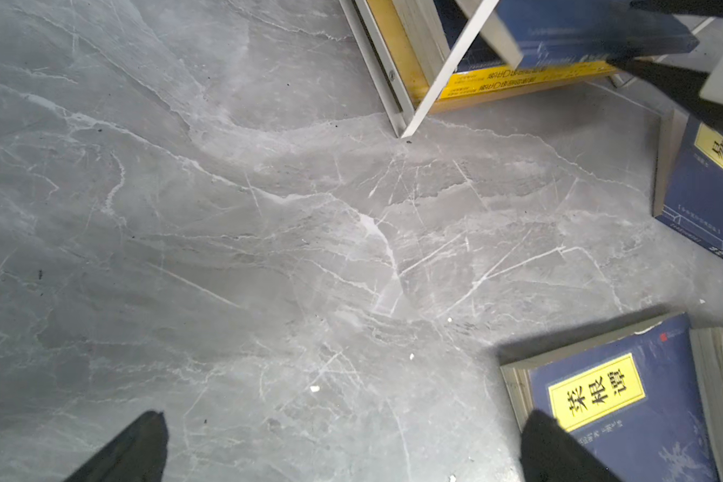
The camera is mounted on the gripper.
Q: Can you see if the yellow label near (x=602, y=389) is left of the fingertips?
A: no
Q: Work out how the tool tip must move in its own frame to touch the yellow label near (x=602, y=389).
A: right by 18.8 cm; down by 13.0 cm; forward by 12.1 cm
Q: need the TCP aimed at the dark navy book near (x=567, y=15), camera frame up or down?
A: up
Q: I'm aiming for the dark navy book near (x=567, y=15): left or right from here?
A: right
